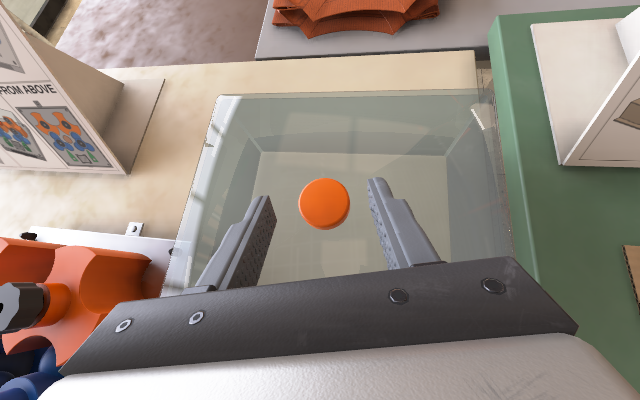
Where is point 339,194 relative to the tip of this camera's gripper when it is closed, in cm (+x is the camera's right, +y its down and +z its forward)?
(1.3, -0.4, 1.3)

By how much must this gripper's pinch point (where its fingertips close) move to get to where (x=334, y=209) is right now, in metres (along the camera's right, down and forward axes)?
(0.010, 0.006, 0.010)

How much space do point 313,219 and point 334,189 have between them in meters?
0.025

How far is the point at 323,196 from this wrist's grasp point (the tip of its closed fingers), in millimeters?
15

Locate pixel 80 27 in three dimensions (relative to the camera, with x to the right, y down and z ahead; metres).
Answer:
(-0.623, -0.448, 0.631)

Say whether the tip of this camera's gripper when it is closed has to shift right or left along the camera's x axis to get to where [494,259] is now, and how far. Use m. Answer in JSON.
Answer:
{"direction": "right", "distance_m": 0.043}

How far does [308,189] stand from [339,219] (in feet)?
0.101

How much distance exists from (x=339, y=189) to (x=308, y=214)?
0.090 feet

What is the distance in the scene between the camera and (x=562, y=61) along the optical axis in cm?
27.5

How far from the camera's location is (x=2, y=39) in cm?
26.8

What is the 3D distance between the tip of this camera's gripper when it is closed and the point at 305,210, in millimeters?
18

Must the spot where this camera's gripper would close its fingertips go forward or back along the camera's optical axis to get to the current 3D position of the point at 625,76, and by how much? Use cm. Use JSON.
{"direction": "forward", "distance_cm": 3.2}

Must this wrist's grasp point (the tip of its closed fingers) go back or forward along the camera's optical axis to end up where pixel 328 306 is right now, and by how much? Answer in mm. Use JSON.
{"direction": "back", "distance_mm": 95}

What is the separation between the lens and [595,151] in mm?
224

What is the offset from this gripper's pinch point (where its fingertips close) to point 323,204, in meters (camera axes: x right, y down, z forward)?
(0.003, 0.003, 0.013)

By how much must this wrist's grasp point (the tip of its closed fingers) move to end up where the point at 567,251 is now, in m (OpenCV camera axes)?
(0.223, 0.046, 0.066)

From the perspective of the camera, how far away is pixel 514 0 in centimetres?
37.9

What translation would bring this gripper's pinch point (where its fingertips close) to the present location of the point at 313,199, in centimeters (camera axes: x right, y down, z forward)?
(-0.4, -0.1, 1.5)

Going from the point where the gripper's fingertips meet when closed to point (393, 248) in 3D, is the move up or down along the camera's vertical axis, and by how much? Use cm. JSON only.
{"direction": "down", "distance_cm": 1.7}

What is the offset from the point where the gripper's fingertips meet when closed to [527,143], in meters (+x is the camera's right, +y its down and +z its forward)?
(0.218, -0.060, 0.103)
